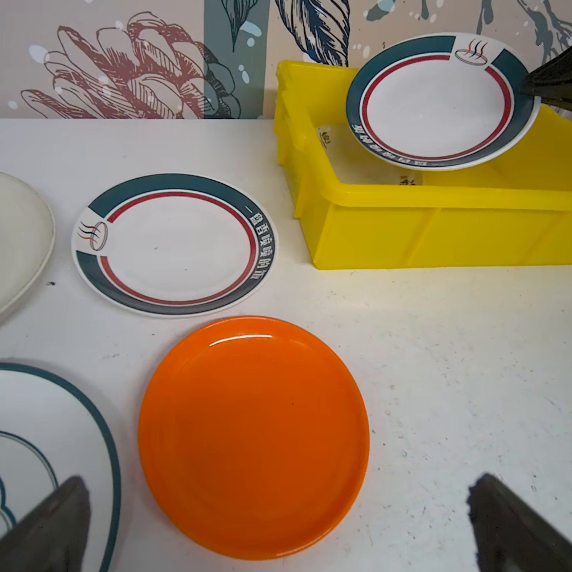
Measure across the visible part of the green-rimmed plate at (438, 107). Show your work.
Actual size ≈ 17.5 cm
Edges: (353, 132), (526, 74)
Apparent size = √((526 - 353)² + (132 - 74)²) = 182 px
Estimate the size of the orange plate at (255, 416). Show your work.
Actual size ≈ 15.1 cm
Edges: (139, 438), (369, 438)
Apparent size = 369 - 139 = 230 px
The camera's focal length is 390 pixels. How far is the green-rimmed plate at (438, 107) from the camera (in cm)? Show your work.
Depth = focal length × actual size / apparent size = 390 × 17.5 / 182 = 37.5 cm
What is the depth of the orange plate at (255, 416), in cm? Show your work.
Depth = focal length × actual size / apparent size = 390 × 15.1 / 230 = 25.6 cm
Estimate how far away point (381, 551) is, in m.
0.233
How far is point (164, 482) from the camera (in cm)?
22.6
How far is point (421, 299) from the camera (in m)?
0.378
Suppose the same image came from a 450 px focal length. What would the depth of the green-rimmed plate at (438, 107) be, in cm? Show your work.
Depth = focal length × actual size / apparent size = 450 × 17.5 / 182 = 43.3 cm
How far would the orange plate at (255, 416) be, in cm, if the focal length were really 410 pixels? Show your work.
Depth = focal length × actual size / apparent size = 410 × 15.1 / 230 = 26.9 cm
